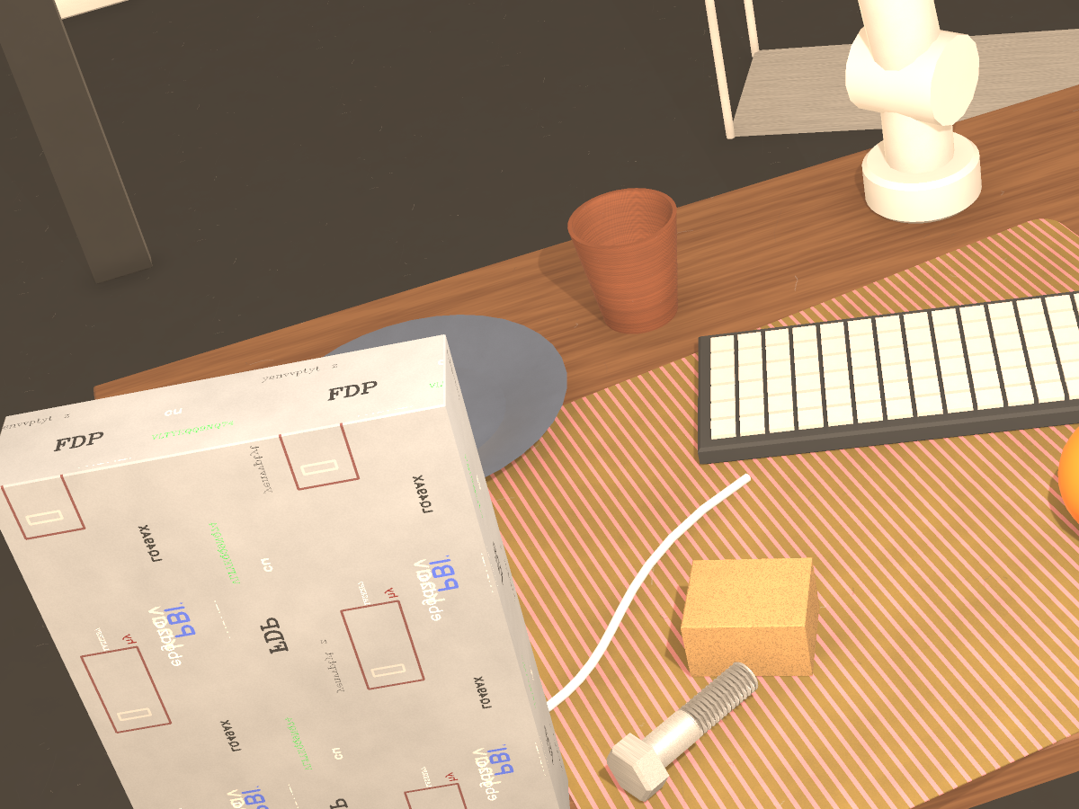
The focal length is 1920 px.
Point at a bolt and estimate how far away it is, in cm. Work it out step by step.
Pixel: (677, 733)
Edges: (618, 783), (749, 669)
Size in the image = sqrt((749 - 618)**2 + (783 - 669)**2) = 174 px
Real size ~ 9.8 cm
Distance = focal length * real size / size in the image = 1920 * 9.8 / 174 = 108.1 cm
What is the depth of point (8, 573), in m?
2.362
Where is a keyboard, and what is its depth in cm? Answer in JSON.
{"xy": [889, 378], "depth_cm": 126.4}
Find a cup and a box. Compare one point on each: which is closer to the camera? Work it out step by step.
Cup: pixel (631, 269), depth ~ 135.1 cm
Box: pixel (751, 617), depth ~ 107.7 cm
Comparison: 107.7 < 135.1
Closer to the camera: box
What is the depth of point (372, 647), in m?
0.920
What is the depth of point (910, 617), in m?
1.109
